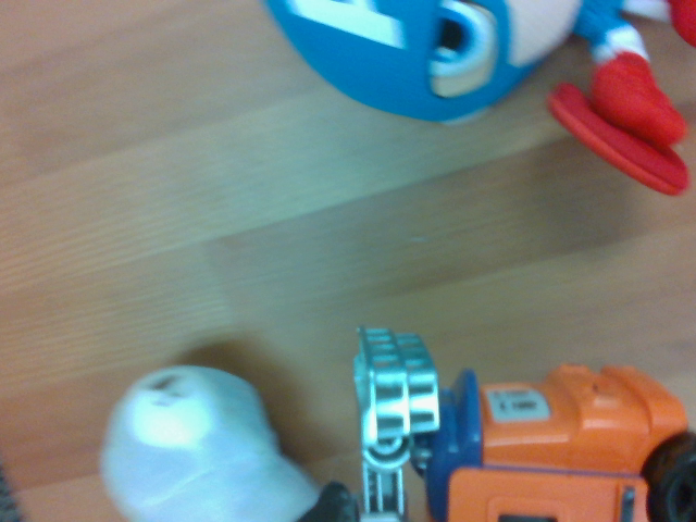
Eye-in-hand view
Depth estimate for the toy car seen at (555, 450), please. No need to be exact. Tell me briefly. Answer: Estimated at 13 cm.
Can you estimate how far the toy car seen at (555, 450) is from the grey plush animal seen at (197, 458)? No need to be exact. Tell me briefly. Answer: 13 cm
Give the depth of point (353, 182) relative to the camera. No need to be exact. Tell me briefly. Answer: About 25 cm.
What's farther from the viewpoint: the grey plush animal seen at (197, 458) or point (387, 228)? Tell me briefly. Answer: Point (387, 228) is more distant.
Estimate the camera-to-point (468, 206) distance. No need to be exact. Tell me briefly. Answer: It's 25 cm away.
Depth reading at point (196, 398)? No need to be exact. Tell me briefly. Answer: I'd estimate 22 cm.
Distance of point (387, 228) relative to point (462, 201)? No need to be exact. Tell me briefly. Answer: About 3 cm apart.
